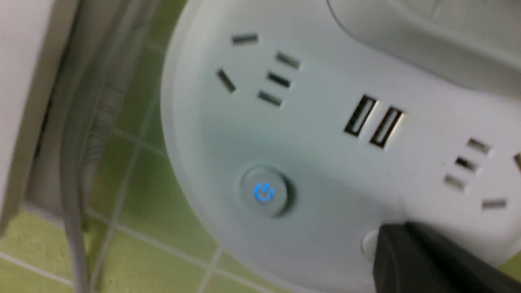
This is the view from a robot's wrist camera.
the blue-lit power button near 263,183 width - 1.5cm
depth reading for the blue-lit power button near 263,183 - 11.7cm
